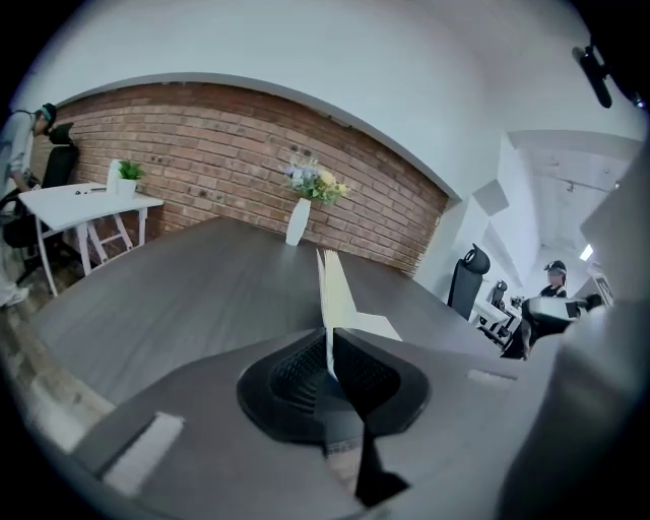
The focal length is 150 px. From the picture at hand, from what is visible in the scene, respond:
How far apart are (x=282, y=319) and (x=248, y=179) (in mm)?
688

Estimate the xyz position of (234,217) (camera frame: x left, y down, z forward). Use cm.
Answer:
(46.0, -19.4, 68.7)

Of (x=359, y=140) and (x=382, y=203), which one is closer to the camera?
(x=359, y=140)

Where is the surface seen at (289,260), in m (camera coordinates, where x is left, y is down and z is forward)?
(0.121, 0.013, 0.498)

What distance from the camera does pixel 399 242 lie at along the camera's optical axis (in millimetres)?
966

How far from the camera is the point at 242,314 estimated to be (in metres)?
0.222

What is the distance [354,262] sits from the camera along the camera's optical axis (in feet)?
2.466

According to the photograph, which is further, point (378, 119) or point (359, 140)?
point (359, 140)

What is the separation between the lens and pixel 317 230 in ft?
2.665

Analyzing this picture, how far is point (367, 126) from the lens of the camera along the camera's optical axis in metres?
0.577

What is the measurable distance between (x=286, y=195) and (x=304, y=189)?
18.5 centimetres

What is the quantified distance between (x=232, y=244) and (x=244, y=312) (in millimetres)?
294

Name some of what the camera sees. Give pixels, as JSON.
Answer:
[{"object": "notebook", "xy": [332, 296]}]

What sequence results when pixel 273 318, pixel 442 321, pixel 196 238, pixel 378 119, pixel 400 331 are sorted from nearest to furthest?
pixel 273 318 < pixel 400 331 < pixel 196 238 < pixel 442 321 < pixel 378 119

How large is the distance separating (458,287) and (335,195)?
0.908 metres

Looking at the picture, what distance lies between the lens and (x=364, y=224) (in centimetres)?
86.4

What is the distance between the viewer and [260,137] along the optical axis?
586 millimetres

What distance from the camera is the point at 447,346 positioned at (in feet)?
1.027
